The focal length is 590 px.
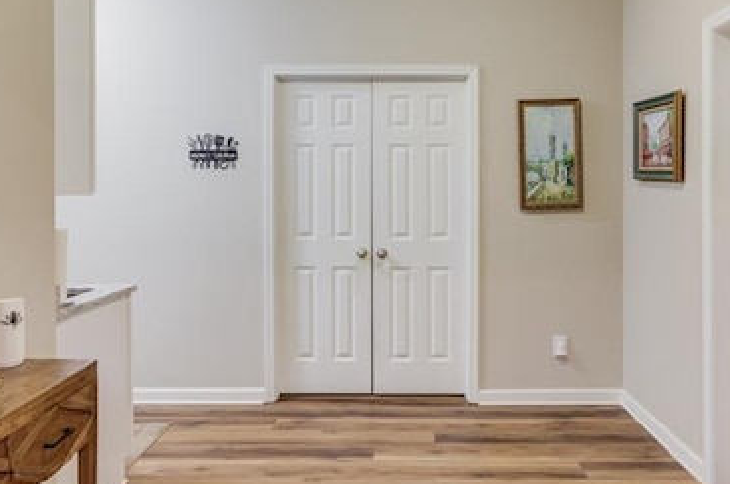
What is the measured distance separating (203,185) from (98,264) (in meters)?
0.80

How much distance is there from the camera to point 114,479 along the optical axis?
2.69 m

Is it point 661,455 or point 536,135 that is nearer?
point 661,455

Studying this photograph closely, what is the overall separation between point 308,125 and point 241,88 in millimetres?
460

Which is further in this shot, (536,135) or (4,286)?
(536,135)

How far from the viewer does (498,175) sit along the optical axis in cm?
351

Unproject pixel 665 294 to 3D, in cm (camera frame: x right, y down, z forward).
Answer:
(154, 26, 295)

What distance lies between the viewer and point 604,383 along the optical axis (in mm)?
3583

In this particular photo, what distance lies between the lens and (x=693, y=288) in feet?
8.69

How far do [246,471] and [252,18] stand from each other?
98.1 inches

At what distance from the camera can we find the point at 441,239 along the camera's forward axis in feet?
12.1

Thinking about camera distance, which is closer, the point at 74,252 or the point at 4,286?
the point at 4,286

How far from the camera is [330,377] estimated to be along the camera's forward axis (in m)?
3.80

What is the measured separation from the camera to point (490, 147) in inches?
138

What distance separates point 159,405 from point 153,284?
2.39 ft

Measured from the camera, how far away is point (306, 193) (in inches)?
145

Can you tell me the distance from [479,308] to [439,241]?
18.8 inches

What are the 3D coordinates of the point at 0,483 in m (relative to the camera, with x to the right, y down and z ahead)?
(-0.82, 0.54, 1.44)

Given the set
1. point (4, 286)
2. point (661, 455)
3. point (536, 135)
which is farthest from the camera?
point (536, 135)

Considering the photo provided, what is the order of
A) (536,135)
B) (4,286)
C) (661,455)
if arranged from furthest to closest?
(536,135), (661,455), (4,286)

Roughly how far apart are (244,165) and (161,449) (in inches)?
63.0

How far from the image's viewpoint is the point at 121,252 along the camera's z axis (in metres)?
3.70

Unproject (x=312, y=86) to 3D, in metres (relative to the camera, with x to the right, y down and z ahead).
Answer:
(-0.32, -0.98, 3.61)
